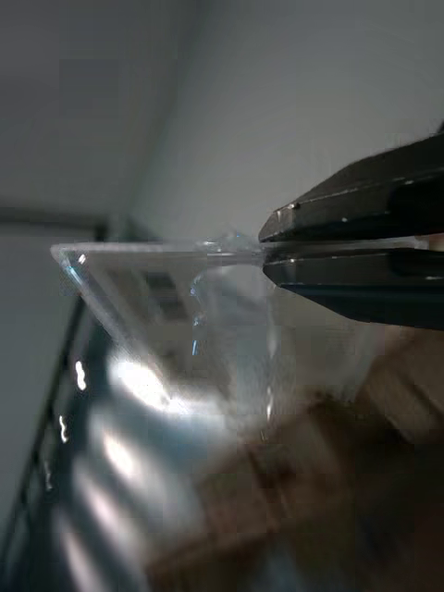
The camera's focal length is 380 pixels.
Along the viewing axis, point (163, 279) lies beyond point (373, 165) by 0.078m.
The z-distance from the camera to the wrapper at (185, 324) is 0.165m.
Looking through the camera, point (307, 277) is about 0.080m away.
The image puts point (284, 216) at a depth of 0.087m.
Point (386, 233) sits 0.074m from the camera.
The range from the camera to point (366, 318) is 0.073m.
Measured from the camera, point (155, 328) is 0.168m away.
